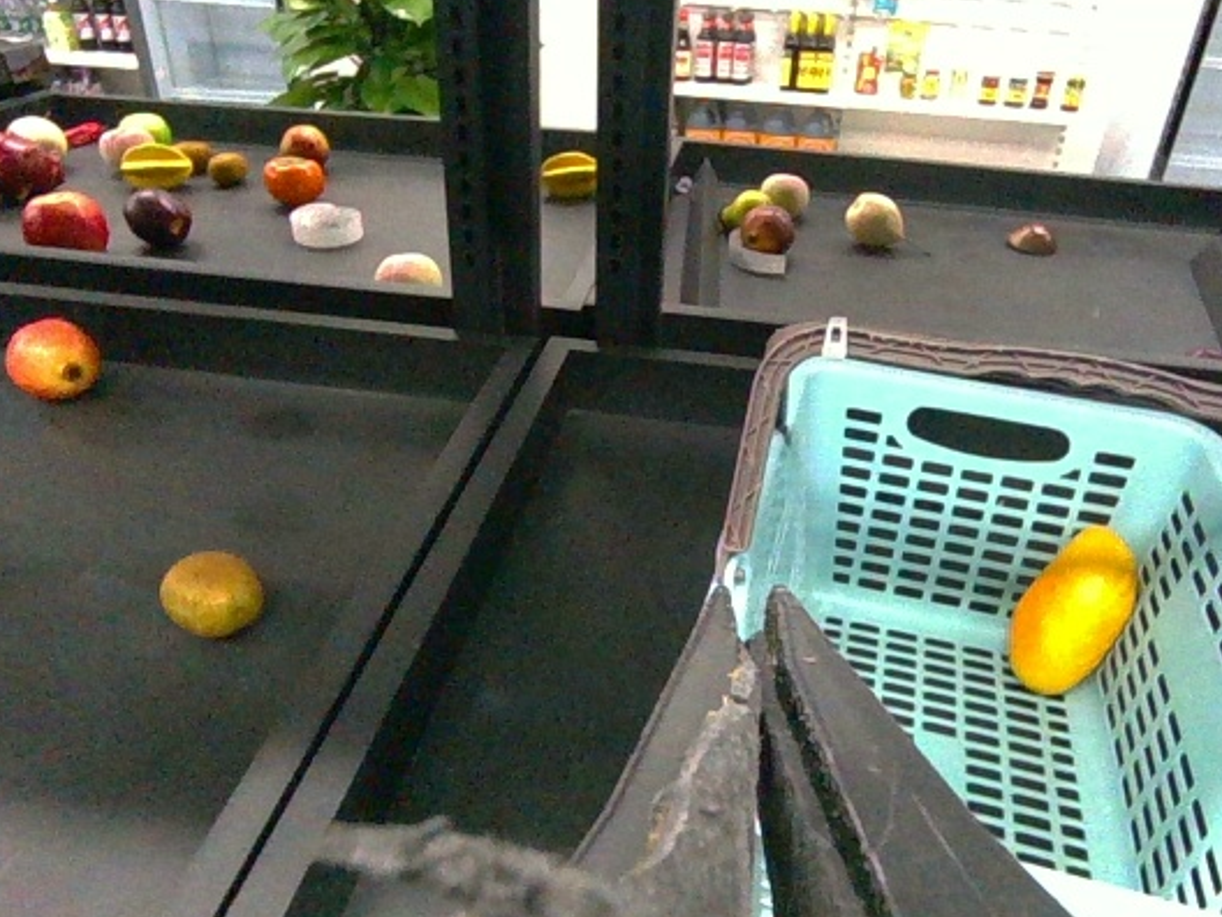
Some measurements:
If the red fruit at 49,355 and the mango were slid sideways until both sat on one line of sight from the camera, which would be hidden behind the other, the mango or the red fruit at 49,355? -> the red fruit
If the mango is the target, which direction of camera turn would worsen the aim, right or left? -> left
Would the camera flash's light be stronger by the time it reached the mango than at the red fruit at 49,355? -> yes
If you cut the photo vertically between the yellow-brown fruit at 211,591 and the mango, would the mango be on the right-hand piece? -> yes
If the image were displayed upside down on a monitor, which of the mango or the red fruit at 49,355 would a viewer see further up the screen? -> the mango
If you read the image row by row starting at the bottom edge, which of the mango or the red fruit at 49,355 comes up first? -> the mango
